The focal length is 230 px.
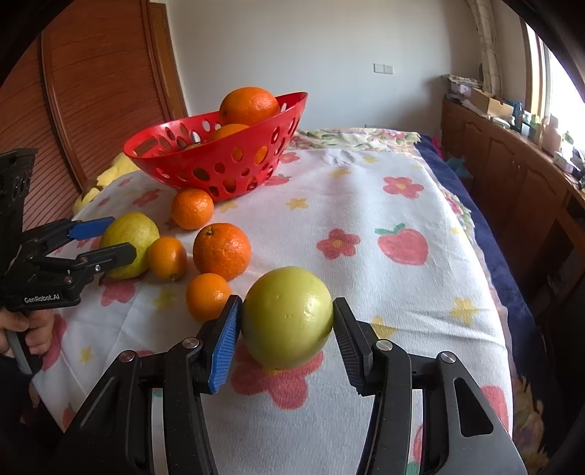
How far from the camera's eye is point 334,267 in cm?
16.8

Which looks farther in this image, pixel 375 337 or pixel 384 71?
pixel 384 71

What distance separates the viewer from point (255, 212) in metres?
0.234

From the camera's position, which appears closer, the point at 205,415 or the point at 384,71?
the point at 205,415

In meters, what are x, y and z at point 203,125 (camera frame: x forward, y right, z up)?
(0.328, -0.141, 0.200)

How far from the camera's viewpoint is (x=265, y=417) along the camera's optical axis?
9.6cm

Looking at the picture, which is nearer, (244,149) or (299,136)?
(244,149)

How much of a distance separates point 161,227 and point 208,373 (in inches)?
8.79

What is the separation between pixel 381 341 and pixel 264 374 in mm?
75

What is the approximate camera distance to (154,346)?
0.131 meters

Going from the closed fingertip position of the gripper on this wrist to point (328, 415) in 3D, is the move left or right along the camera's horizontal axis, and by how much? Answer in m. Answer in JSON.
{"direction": "right", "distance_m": 0.022}

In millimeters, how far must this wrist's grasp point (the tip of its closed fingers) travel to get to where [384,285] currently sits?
72

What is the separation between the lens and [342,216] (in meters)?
0.210

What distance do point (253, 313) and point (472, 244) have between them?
25.85 inches

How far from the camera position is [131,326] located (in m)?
0.143

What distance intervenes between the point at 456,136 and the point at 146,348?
2.070 m

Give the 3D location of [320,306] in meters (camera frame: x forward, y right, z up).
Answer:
(0.100, 0.015, -0.029)

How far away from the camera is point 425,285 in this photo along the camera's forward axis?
0.468 ft

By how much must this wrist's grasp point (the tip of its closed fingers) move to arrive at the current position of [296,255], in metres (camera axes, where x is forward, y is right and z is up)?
(0.053, 0.007, 0.026)

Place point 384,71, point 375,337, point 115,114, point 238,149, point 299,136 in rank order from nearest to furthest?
point 375,337 < point 238,149 < point 115,114 < point 299,136 < point 384,71

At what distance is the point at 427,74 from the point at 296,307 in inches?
86.47

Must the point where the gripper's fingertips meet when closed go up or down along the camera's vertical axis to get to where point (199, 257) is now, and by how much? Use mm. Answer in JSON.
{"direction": "up", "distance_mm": 26}

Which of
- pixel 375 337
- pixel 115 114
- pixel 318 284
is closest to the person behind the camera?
pixel 375 337

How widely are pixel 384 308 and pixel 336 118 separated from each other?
2.037m

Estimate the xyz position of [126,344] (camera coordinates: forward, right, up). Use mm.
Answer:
(131, -126, -81)

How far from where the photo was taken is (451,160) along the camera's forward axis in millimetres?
1227

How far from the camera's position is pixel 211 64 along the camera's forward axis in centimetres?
153.8
